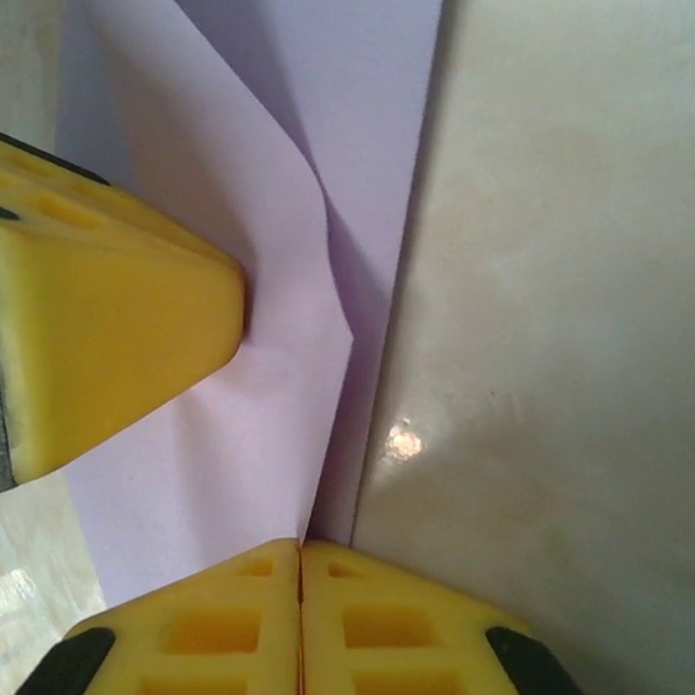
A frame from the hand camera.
Is the paper @ 215,477 leftwards compared to the claw? Yes or no? -> yes
How far past the fingertips, in the pointing direction, is the paper @ 215,477? [cm] No need to be exact. Number only. -> 2
